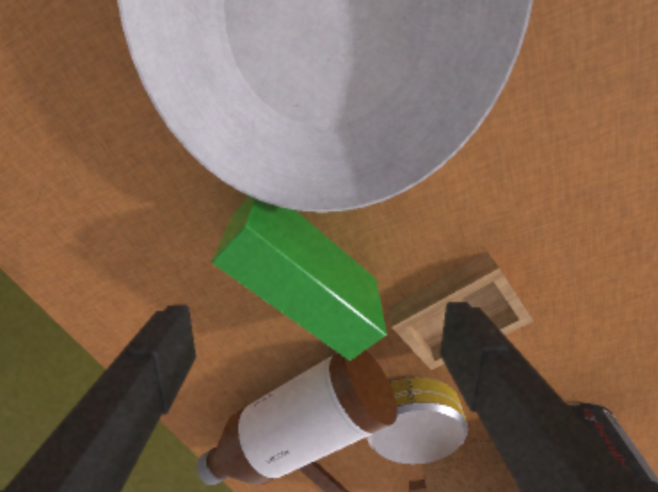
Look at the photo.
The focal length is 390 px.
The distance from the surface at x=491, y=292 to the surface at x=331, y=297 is 5 inches.
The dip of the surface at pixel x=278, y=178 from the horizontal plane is 52 degrees.
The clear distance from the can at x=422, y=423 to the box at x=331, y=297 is 4 inches.
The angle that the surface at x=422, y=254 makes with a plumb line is 90 degrees.
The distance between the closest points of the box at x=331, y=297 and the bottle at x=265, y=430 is 1 inch.
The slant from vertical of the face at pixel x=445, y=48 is 56 degrees.
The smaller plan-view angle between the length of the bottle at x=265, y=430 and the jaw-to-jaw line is 40 degrees.
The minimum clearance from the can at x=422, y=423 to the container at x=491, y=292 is 1 inch.
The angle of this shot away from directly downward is 29 degrees.
